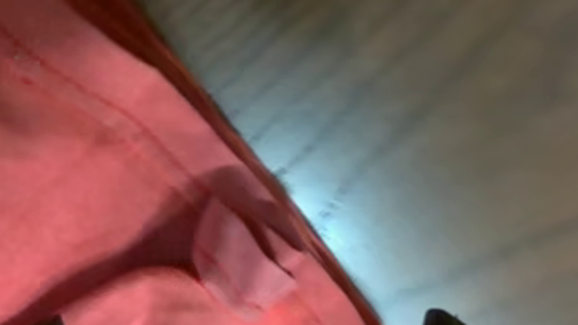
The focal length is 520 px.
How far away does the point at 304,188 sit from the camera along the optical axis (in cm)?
15.3

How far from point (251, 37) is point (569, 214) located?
0.395ft

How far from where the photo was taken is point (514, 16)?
5.57 inches

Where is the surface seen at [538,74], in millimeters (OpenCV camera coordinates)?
(69, -25, 151)

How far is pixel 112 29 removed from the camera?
119 mm

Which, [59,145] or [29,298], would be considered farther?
[29,298]

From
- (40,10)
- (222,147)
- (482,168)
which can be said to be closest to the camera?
(40,10)

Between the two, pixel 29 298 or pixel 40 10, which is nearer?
pixel 40 10

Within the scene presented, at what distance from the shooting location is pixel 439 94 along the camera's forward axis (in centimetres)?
14.8

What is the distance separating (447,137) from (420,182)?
0.016 meters

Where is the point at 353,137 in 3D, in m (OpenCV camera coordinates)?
(0.018, -0.007, 0.149)

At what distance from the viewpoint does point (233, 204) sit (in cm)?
14.9

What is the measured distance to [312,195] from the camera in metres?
0.155

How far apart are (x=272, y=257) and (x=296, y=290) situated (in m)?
0.015

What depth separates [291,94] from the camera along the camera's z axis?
140 millimetres

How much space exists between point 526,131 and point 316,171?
2.47 inches

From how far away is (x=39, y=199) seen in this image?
13.8 centimetres

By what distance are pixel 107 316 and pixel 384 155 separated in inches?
3.91

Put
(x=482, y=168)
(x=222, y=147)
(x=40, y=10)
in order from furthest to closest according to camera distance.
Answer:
(x=482, y=168) → (x=222, y=147) → (x=40, y=10)

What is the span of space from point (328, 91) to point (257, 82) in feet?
0.063

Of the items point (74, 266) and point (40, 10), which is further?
point (74, 266)

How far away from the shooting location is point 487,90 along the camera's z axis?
0.492 ft

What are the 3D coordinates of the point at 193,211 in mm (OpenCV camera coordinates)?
(-28, 14, 149)
